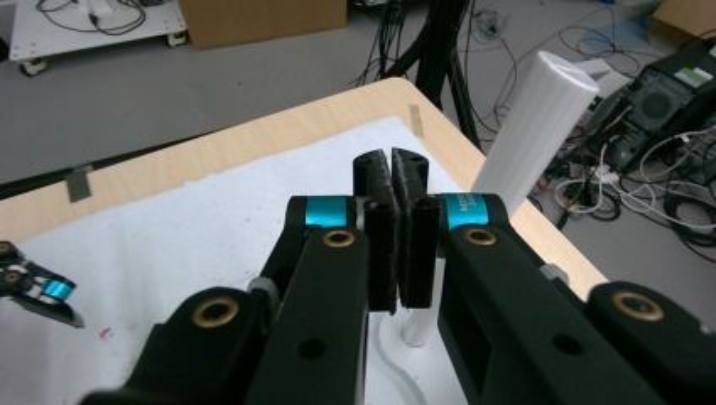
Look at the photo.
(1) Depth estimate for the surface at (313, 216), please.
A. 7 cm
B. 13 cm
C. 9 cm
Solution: C
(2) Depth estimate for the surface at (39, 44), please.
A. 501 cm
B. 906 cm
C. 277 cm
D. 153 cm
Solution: D
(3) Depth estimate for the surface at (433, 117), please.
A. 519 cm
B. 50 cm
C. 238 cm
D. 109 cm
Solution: B
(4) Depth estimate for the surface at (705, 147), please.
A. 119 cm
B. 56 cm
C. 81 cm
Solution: A
